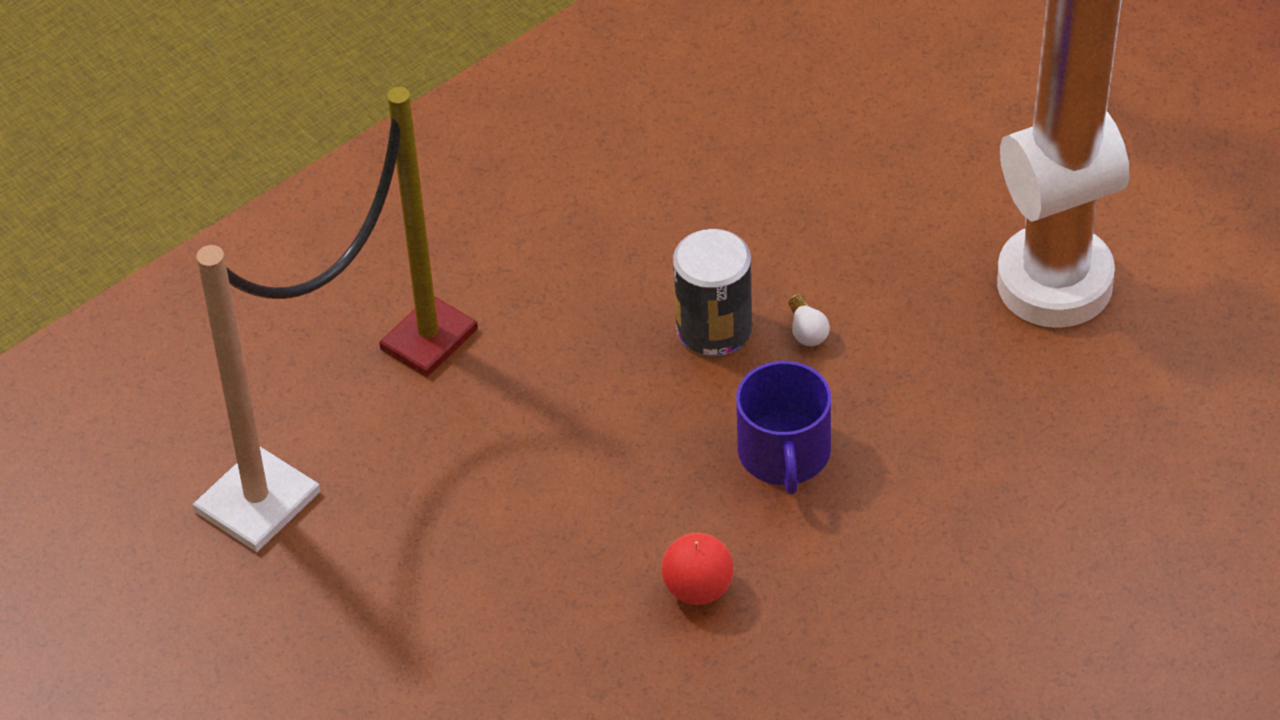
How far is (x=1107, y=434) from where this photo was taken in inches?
136.43

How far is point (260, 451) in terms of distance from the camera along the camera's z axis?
11.122 feet

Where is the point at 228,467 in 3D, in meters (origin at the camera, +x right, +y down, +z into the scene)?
(-0.392, 0.102, 3.479)

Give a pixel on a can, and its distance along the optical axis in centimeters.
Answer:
(713, 292), 346.7 centimeters

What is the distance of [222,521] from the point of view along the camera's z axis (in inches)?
134.63

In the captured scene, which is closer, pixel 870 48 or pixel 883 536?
pixel 883 536

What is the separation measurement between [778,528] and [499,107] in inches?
24.26

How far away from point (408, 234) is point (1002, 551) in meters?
0.630

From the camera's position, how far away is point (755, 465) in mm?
3434

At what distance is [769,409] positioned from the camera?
3.486 m

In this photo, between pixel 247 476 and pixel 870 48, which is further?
pixel 870 48

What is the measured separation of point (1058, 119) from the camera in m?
3.355

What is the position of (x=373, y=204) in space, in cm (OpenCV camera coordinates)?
(-24.5, -14.3, 336.5)

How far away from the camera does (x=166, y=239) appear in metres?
4.646

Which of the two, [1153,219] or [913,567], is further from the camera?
[1153,219]

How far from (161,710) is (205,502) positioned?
0.227 meters

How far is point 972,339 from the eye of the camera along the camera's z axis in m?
3.546

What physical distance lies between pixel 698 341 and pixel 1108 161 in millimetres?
431
